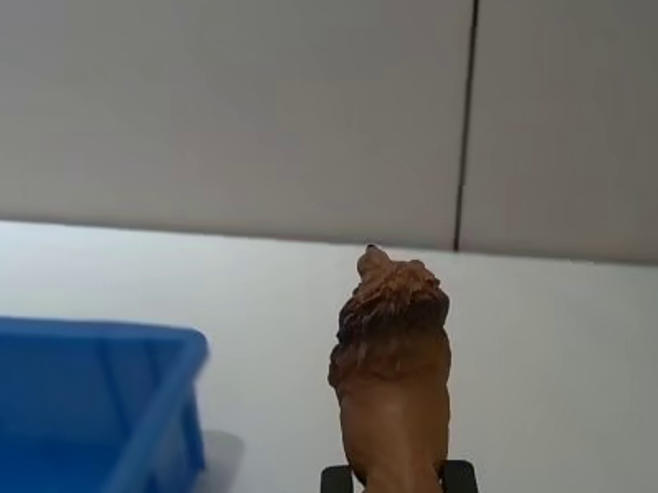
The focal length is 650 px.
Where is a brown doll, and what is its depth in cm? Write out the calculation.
Pixel: (390, 386)
Edge pixels: (341, 432), (448, 432)
Size in pixels = 448 − 341 = 107 px
Actual size ≈ 2.8 cm
Distance from the camera = focal length × actual size ÷ size in pixels = 650 × 2.8 ÷ 107 = 17.0 cm
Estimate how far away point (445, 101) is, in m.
0.482
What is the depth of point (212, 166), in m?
0.533
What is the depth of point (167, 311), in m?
0.456
